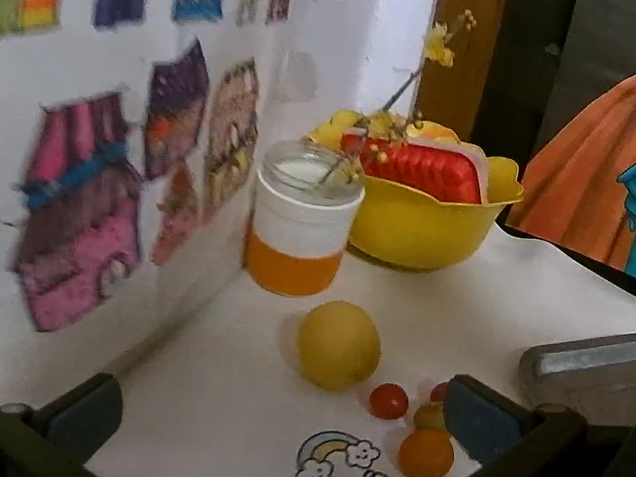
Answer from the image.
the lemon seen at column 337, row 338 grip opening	5 cm.
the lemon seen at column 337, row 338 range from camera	31 cm.
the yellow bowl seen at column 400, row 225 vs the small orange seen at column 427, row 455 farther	The yellow bowl.
